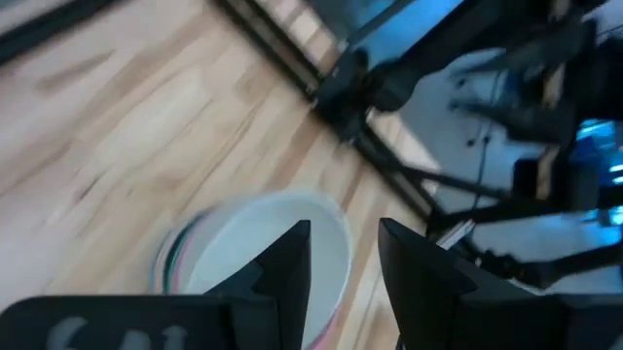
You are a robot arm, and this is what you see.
What distance is there between the spot at pixel column 246, row 95 and the spot at pixel column 91, row 287 in centimetres? A rough figure will do. Write numbers in words.
Answer: Thirty-five centimetres
What's the depth of the spot at pixel column 246, row 95 in this frame in centimetres? A rough figure will do. Write numbers in words.
Answer: Fifty-four centimetres
What's the z-distance of the spot at pixel column 77, row 275 from the camera in centimetres? A rough figure will do. Write numbers in words.
Answer: Thirty-four centimetres
